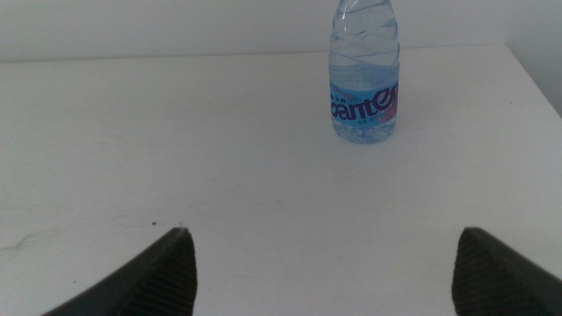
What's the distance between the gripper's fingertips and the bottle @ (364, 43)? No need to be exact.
27 centimeters.
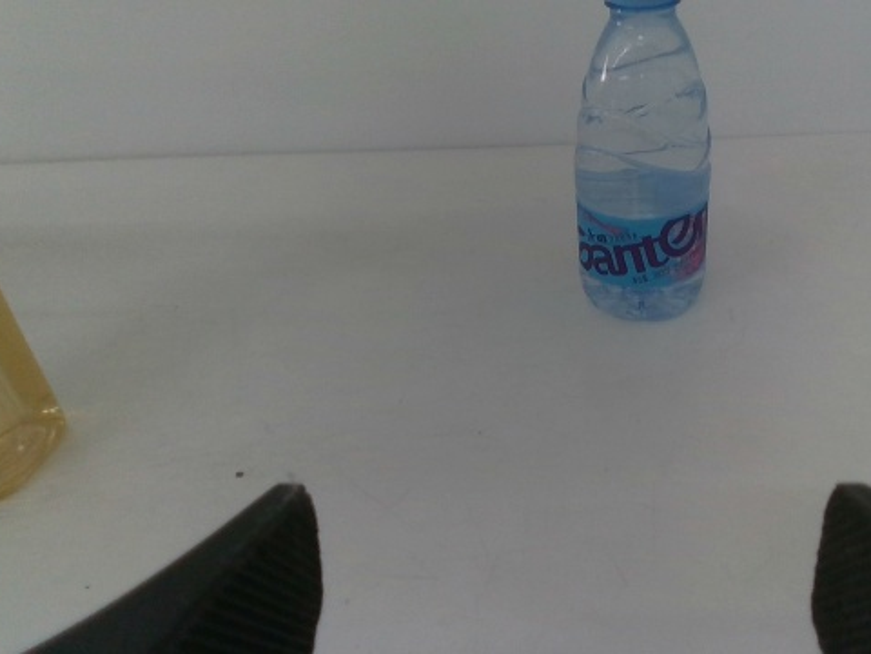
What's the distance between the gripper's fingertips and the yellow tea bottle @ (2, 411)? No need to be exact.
32 centimeters.
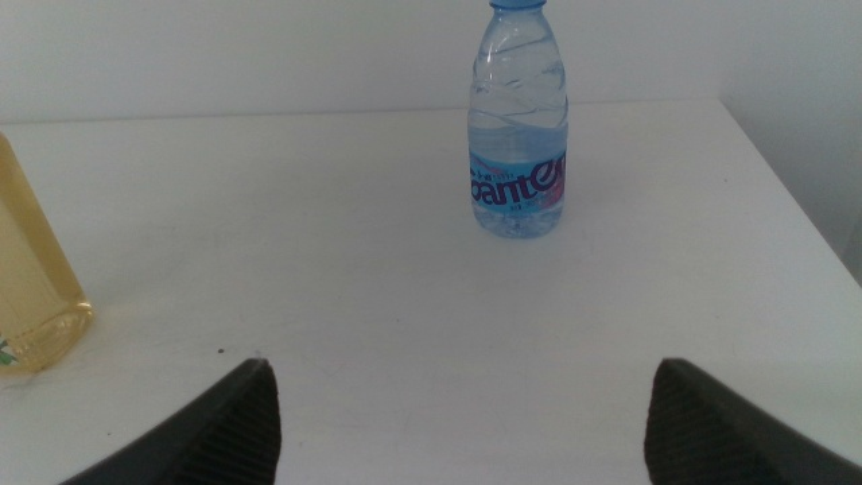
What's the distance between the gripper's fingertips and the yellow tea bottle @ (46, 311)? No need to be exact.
32 centimeters.
